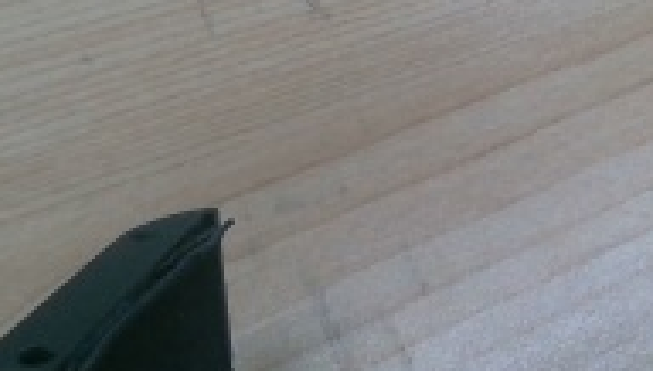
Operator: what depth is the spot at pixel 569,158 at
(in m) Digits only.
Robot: 0.129
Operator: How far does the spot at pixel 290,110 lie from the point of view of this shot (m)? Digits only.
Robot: 0.140
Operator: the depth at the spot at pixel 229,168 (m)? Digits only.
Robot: 0.135
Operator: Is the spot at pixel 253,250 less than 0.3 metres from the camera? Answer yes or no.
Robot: Yes.
